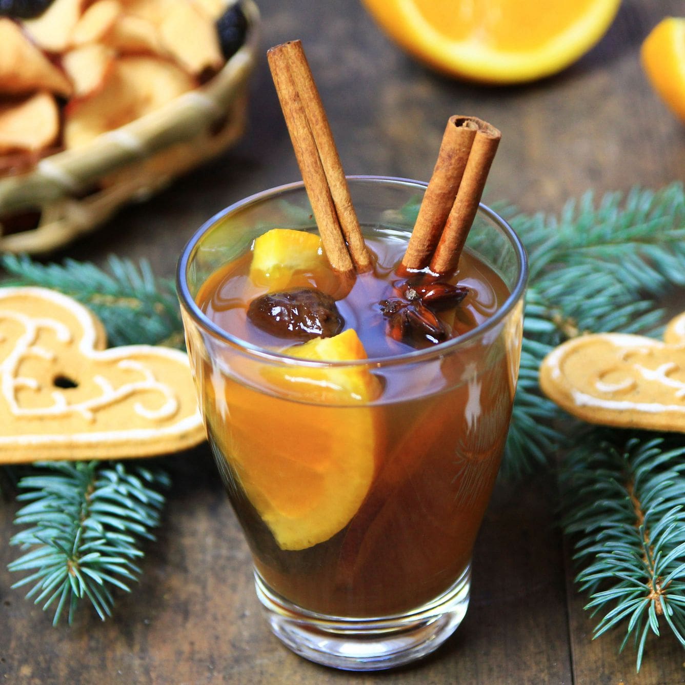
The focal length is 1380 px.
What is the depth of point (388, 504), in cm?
29.9
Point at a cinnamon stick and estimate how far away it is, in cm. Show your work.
Position in the image: (318, 159)
Edges: (283, 44), (353, 270)
Span in pixels = sqrt((353 - 283)^2 + (270 - 44)^2) = 237 px
Physical span ≈ 5.5 cm
Distance from the camera = focal length * physical span / span in pixels = 1380 * 5.5 / 237 = 32.0 cm
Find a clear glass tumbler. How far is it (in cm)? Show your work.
Position in the image: (359, 461)
Edges: (352, 177), (376, 666)
Span in pixels = sqrt((376 - 352)^2 + (666 - 177)^2) = 490 px
Physical span ≈ 10.9 cm
Distance from the camera = focal length * physical span / span in pixels = 1380 * 10.9 / 490 = 30.7 cm
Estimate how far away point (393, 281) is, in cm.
31.5
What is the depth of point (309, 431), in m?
0.288
